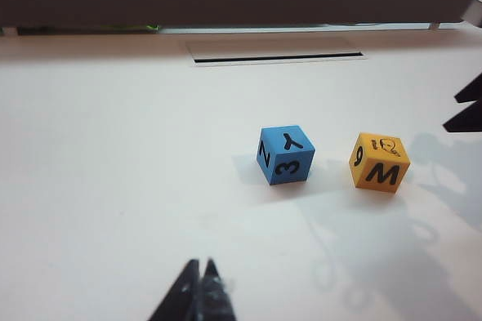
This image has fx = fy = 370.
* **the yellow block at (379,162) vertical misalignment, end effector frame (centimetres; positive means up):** -17
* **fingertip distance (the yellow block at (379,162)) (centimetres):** 38
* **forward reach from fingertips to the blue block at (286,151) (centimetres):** 29
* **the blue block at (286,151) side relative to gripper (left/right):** right
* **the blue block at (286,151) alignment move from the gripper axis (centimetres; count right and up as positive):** (6, -15)
